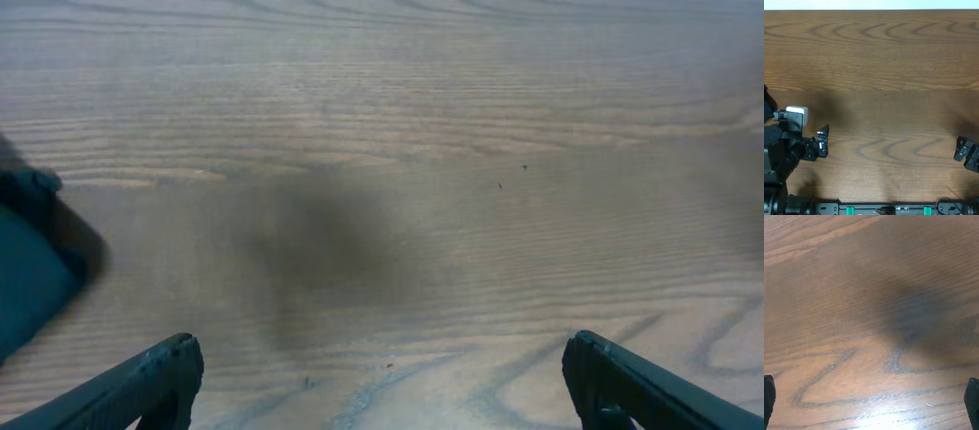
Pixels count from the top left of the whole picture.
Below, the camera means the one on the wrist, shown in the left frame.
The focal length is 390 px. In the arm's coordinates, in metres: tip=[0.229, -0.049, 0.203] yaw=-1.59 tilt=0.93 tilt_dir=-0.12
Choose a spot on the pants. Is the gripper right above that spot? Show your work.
Pants: at (29, 281)
Going straight down, the gripper lands at: (343, 392)
Gap right in the image ≈ -0.209 m
Gap up in the image ≈ 0.061 m
Image right, in the arm's axes = (cos(yaw), sin(yaw)) = (cos(-1.59), sin(-1.59)) = (-0.019, -1.000)
Image up, in the arm's axes = (-sin(yaw), cos(yaw)) = (1.000, -0.019)
Move = gap right × image right + gap up × image up = -0.209 × (-0.019, -1.000) + 0.061 × (1.000, -0.019) = (0.065, 0.208) m
Goal = tip + move = (0.229, -0.049) + (0.065, 0.208) = (0.294, 0.159) m
Distance to move = √(0.065² + 0.208²) = 0.218 m
Lined up (within 0.02 m)? 0.218 ≥ 0.02, so no
